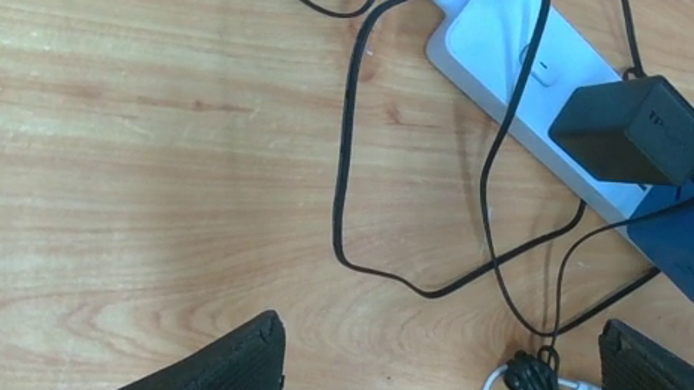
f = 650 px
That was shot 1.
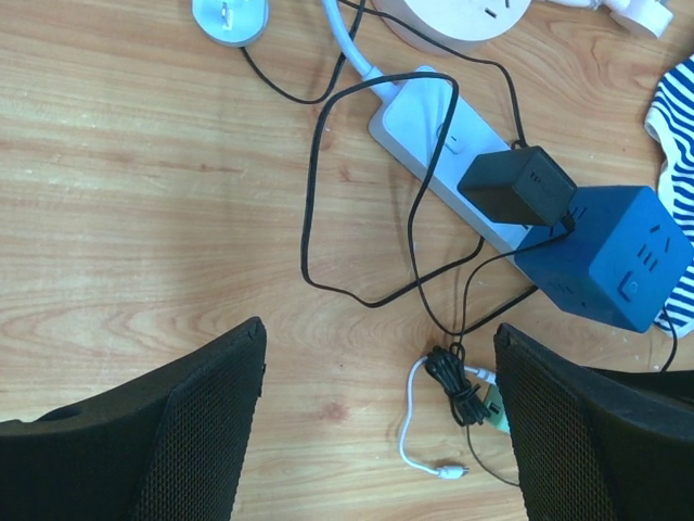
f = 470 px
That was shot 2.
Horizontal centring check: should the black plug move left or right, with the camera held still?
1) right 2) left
2
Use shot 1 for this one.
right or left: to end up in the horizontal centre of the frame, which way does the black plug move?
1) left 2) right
1
